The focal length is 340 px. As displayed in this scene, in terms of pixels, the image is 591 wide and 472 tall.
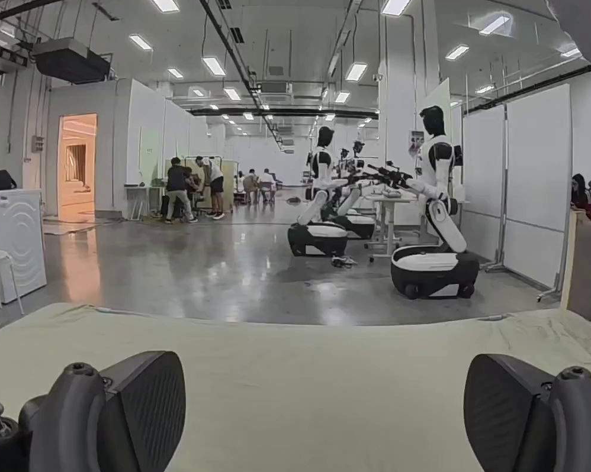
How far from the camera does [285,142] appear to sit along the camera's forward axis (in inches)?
316.83

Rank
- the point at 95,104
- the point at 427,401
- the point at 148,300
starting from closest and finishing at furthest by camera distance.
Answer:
the point at 427,401 → the point at 148,300 → the point at 95,104

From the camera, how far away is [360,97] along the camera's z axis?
26.276ft

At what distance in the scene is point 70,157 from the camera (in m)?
6.815

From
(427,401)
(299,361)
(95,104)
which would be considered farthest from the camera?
(95,104)

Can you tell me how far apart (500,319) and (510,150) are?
2.673 m

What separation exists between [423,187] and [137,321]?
2.078m

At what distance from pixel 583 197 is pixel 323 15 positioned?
6.728 m

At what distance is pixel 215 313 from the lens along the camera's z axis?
2.368 metres

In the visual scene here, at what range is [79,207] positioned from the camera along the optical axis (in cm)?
701.7

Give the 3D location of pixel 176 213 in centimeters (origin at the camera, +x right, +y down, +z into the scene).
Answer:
(-248.3, -43.1, 676.5)

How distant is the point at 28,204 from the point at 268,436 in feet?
8.920

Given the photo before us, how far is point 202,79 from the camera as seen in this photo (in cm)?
808.6

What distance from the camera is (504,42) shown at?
6.714 meters

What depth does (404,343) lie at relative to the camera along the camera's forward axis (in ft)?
3.026

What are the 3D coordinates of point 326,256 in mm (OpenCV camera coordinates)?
(376, 259, 4080)

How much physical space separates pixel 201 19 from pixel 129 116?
10.459ft

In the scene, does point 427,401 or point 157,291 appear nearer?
point 427,401

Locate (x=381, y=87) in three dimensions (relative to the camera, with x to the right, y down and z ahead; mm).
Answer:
(1633, -2873, 5920)

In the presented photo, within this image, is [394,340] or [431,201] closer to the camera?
[394,340]

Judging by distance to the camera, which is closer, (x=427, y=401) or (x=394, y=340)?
(x=427, y=401)

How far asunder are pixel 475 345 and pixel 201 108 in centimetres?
871.4

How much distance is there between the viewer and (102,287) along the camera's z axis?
2.726 metres
